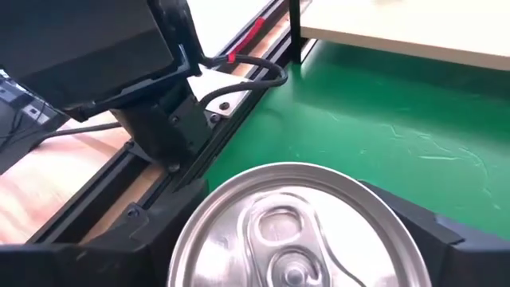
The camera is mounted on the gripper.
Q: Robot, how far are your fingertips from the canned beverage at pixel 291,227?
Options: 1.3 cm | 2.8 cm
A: 2.8 cm
